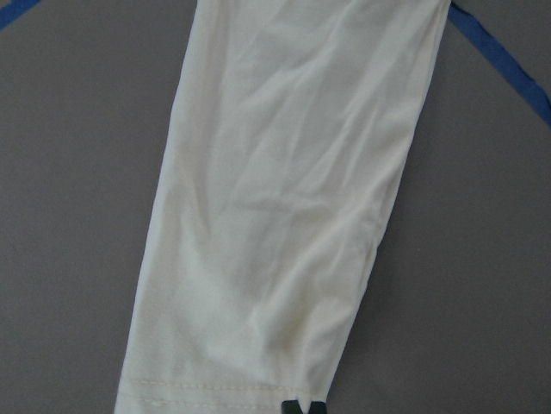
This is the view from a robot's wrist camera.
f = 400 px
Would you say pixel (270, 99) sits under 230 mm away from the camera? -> yes
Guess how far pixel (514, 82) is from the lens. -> 181 mm
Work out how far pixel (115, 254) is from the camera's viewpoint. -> 180 mm
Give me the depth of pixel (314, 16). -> 188 mm
